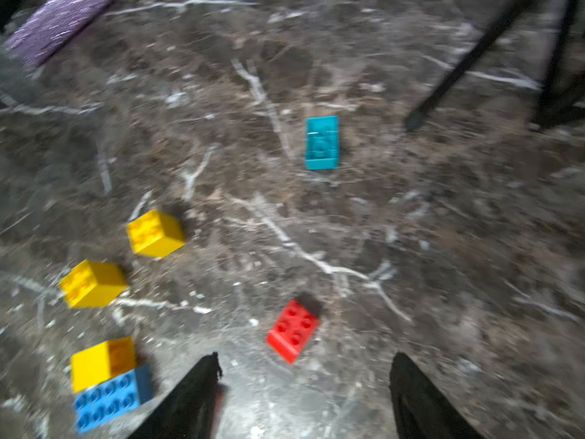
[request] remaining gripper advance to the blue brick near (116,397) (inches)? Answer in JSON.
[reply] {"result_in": 3}
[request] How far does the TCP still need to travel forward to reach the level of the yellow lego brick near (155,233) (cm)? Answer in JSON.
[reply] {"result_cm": 15}
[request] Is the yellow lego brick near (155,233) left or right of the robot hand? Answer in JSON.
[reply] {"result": "left"}
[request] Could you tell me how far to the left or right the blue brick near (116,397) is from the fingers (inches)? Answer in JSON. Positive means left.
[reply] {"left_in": 7}
